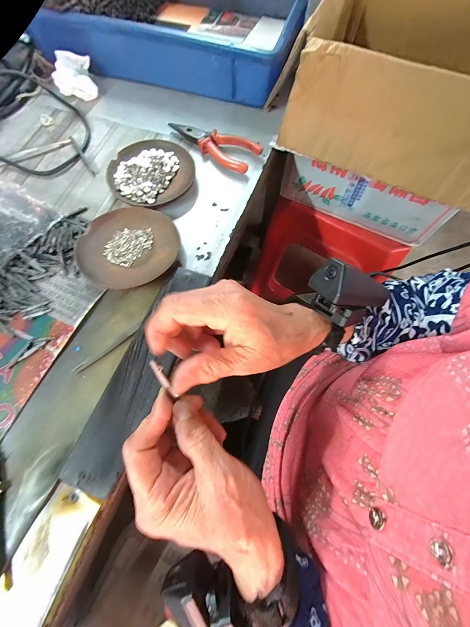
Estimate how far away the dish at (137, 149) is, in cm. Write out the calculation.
Edges: (106, 173), (195, 173)
Real size parallel to the image plane ≈ 12.1 cm
Apparent size = 195 - 106 = 89 px
Focal length ≈ 250 px
Depth = focal length × real size / apparent size = 250 × 12.1 / 89 = 34.0 cm
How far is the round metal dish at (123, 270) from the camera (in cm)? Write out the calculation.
Edges: (75, 248), (180, 248)
Real size parallel to the image plane ≈ 12.5 cm
Apparent size = 180 - 75 = 105 px
Depth = focal length × real size / apparent size = 250 × 12.5 / 105 = 29.8 cm
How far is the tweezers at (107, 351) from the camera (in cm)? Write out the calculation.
Edges: (74, 373), (140, 326)
Real size parallel to the image plane ≈ 8.5 cm
Apparent size = √((140 - 74)² + (373 - 326)²) = 81 px
Depth = focal length × real size / apparent size = 250 × 8.5 / 81 = 26.2 cm
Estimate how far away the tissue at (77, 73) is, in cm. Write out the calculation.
Edges: (69, 51), (69, 96)
Real size parallel to the image plane ≈ 7.2 cm
Apparent size = 96 - 51 = 45 px
Depth = focal length × real size / apparent size = 250 × 7.2 / 45 = 40.0 cm
